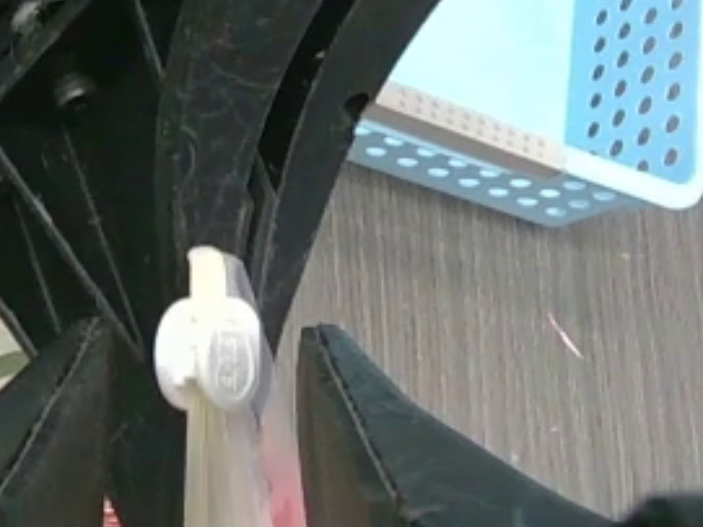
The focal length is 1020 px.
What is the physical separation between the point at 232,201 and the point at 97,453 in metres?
0.042

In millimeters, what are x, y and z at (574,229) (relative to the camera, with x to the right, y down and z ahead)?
(101, -16, 485)

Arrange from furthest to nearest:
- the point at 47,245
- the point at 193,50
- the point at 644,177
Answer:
the point at 644,177 → the point at 47,245 → the point at 193,50

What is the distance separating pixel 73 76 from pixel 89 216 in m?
0.024

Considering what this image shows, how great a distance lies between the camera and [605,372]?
47.3cm

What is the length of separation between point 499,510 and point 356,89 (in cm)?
8.9

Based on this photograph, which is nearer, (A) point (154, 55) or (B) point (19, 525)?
(B) point (19, 525)

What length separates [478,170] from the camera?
41.7 centimetres

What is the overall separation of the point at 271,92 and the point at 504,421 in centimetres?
32.0

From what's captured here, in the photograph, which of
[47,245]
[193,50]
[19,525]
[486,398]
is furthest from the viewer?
[486,398]

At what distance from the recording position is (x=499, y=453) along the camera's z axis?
43.8 cm

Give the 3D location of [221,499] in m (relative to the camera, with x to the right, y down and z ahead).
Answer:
(-0.020, 0.035, 0.153)

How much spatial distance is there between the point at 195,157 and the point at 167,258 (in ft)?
0.057

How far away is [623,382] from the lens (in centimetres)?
47.7

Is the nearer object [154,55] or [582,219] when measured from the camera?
[154,55]

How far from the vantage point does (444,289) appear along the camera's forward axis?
0.445 m

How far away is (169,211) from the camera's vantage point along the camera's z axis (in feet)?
0.475

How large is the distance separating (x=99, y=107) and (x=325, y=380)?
0.204ft

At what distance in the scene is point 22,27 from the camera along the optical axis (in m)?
0.143

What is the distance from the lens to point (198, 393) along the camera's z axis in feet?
0.492

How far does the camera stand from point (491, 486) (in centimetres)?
8.9

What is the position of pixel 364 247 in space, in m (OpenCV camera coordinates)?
(0.004, -0.007, 0.432)
